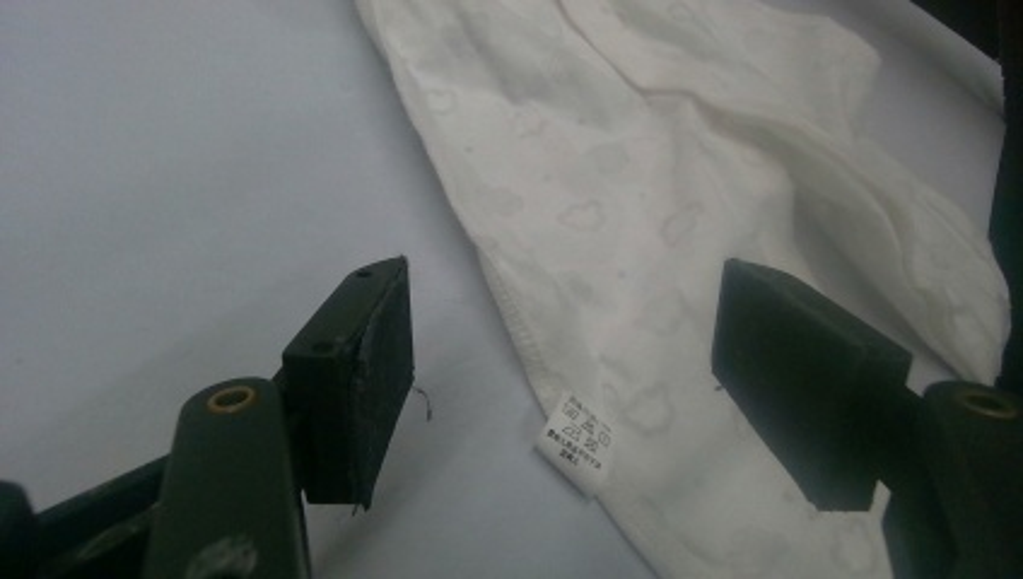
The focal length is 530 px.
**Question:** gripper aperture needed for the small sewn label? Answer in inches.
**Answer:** About 0.8 in

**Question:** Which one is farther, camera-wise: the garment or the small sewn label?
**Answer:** The garment

